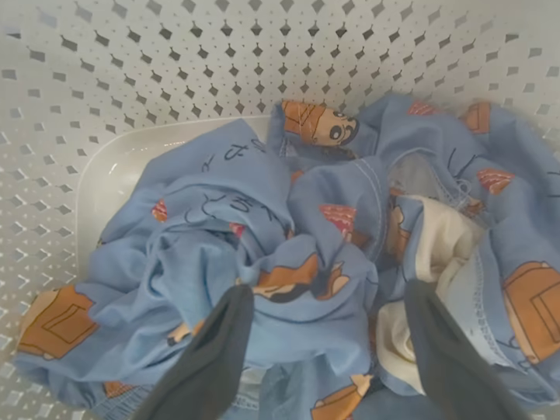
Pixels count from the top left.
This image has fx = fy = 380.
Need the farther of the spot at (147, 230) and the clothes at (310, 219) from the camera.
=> the spot at (147, 230)
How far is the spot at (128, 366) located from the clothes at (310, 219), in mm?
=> 96 millimetres
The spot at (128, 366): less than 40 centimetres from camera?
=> yes
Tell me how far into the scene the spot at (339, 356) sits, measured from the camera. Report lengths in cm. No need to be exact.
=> 13 centimetres
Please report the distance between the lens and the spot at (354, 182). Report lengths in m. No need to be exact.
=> 0.17 metres
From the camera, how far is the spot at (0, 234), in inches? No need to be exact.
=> 7 inches
